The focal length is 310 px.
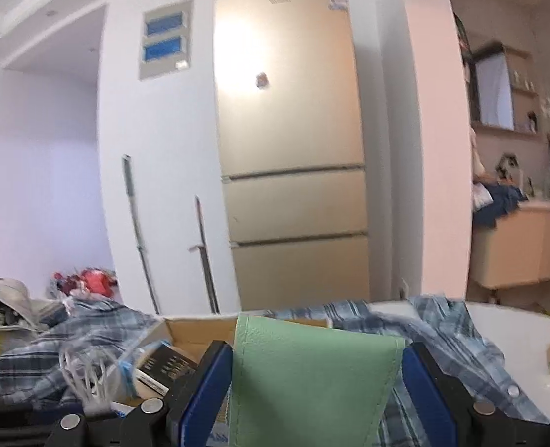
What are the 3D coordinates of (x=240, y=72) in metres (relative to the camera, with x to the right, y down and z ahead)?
(-0.141, -0.570, 1.043)

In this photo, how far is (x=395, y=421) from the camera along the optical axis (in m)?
0.22

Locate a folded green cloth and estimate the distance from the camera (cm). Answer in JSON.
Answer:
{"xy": [311, 396], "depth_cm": 10.9}

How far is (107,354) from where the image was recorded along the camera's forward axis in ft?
1.21

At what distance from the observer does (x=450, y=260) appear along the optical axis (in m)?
1.16

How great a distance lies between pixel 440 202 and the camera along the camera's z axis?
1127mm

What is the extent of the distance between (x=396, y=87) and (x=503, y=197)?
72.4 cm

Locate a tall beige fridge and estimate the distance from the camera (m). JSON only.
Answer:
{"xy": [291, 144], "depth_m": 1.073}

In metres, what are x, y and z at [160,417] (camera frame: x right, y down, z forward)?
(-0.034, 0.051, 0.067)

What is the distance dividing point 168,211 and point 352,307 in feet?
4.71

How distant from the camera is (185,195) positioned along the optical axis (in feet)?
5.44

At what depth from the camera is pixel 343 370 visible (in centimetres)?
10.8

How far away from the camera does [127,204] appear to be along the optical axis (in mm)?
1695

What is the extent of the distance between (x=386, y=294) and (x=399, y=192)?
636 mm

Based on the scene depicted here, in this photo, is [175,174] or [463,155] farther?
[175,174]

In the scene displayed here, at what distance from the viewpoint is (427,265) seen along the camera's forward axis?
1.18 meters

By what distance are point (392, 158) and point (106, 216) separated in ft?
5.62

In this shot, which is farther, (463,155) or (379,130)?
(379,130)

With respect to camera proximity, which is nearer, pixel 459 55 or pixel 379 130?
pixel 459 55

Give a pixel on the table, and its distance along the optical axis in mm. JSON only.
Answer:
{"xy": [529, 332], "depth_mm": 304}
